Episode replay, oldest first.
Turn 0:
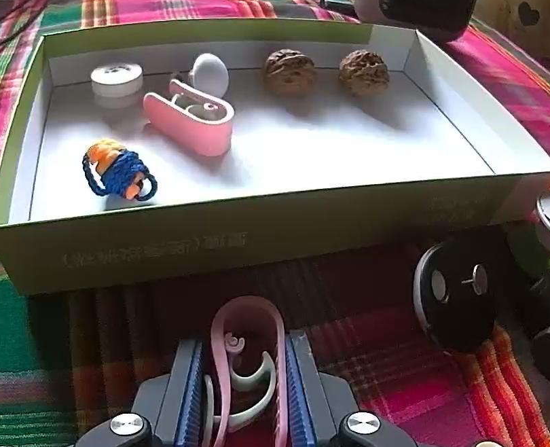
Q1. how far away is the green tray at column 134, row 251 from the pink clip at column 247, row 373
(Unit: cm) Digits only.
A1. 5.1

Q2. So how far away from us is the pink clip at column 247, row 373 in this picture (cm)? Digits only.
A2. 11.8

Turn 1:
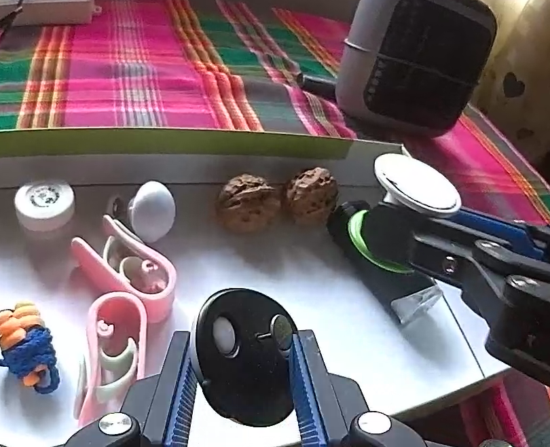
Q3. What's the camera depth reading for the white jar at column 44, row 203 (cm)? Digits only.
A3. 15.5

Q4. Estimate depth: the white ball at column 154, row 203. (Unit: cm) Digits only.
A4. 17.0

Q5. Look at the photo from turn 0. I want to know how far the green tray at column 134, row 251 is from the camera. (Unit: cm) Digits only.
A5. 12.4

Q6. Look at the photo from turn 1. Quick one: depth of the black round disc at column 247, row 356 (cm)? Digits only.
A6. 10.7

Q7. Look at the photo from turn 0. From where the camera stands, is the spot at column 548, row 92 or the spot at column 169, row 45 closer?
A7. spot at column 169, row 45

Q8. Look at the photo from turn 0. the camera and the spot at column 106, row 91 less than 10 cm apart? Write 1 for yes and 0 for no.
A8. 0

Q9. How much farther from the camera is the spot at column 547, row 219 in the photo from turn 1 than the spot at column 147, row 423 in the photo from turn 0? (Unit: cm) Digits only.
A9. 25.8

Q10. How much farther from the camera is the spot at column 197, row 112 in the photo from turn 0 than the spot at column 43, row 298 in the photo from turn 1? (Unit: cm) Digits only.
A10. 4.4

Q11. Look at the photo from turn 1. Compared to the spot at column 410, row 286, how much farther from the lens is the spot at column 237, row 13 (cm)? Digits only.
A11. 26.3

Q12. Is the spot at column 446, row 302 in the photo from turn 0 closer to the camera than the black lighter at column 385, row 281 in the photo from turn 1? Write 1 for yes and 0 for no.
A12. 1

